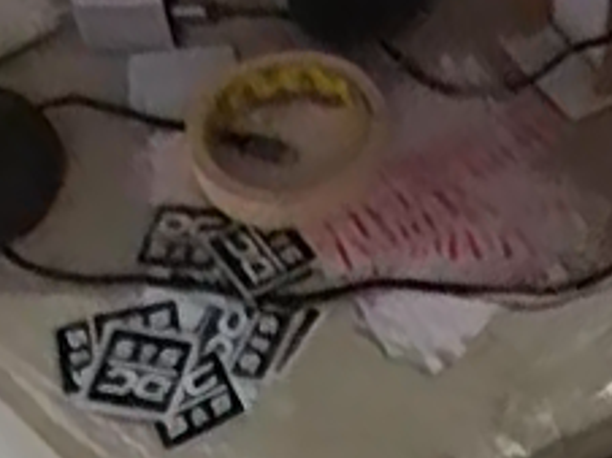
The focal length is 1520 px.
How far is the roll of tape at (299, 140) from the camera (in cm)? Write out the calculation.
Opposite edges: (186, 135), (387, 135)
True size ≈ 9.7 cm
Size in pixels = 387 - 186 = 201 px
Distance = focal length · true size / size in pixels = 1520 · 9.7 / 201 = 73.4 cm
